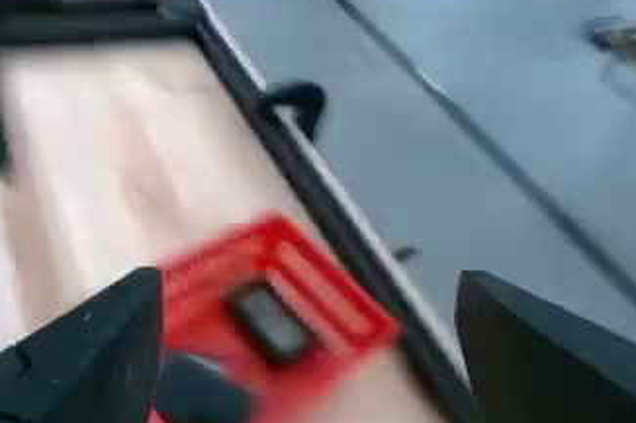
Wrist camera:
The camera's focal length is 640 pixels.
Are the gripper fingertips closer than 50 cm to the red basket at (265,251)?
yes
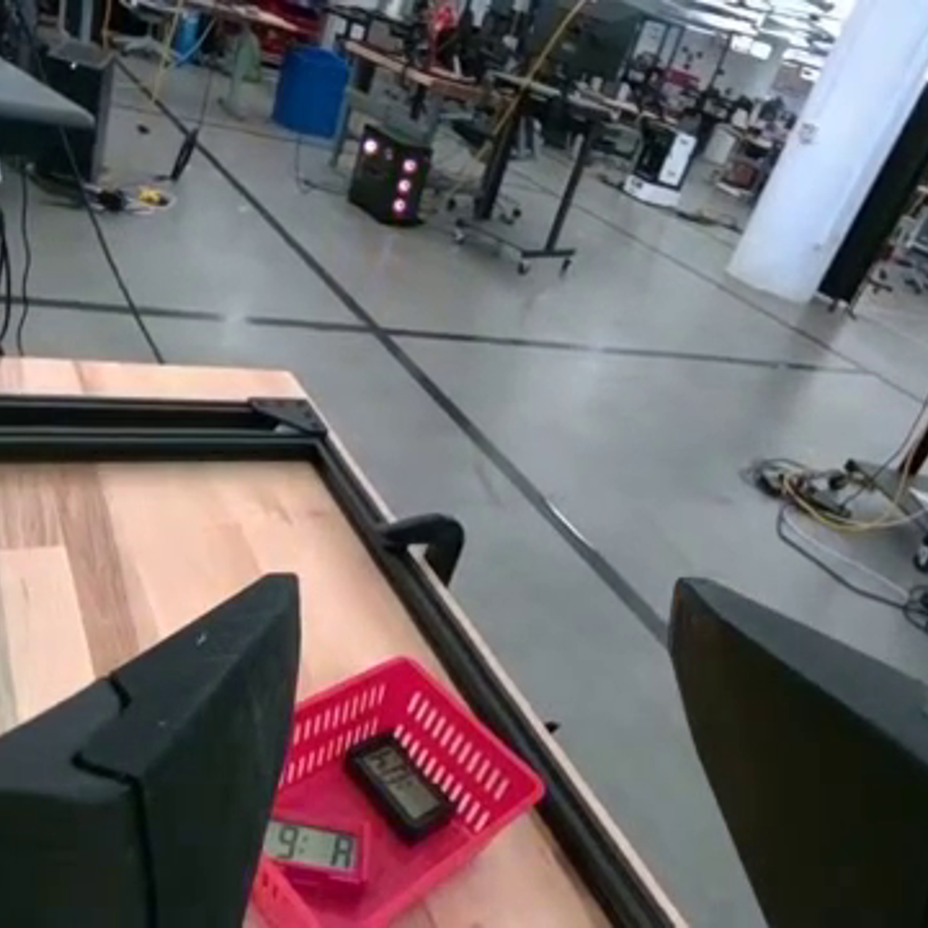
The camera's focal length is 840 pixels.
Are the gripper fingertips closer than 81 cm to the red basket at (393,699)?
yes
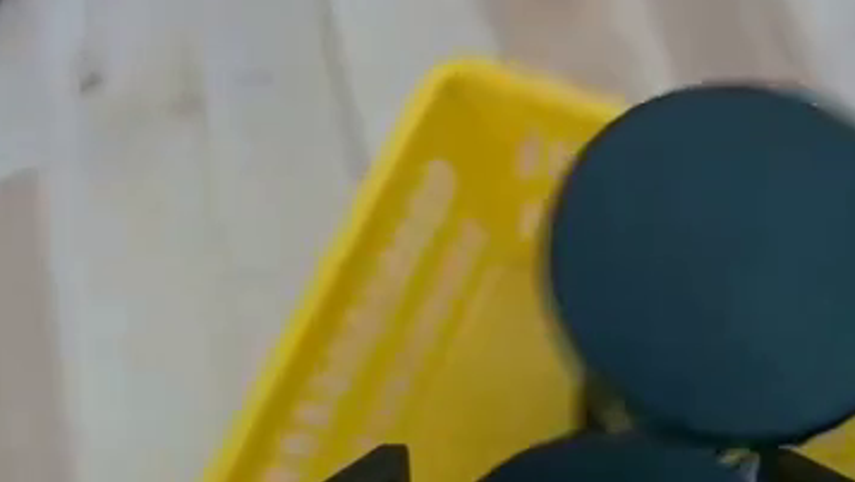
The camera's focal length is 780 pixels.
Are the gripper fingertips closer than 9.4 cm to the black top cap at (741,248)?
yes
